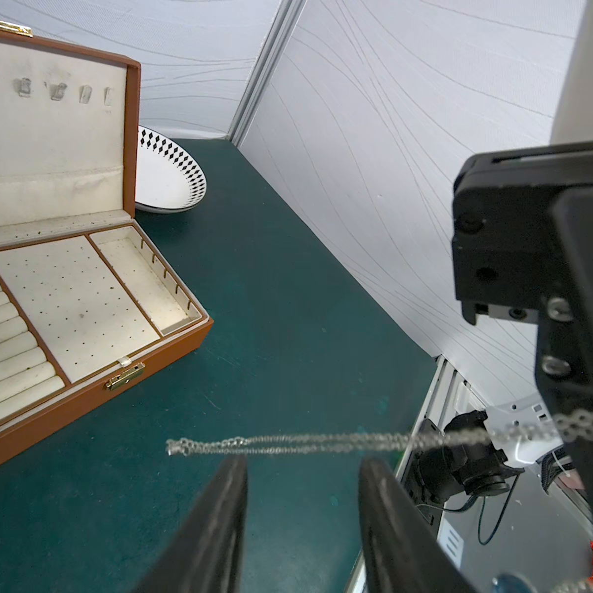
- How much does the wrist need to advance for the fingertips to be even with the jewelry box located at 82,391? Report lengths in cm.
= 15.7
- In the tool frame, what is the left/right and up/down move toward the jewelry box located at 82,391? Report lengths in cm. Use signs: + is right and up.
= [-19.4, -11.9]
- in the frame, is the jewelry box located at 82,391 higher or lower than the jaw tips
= higher
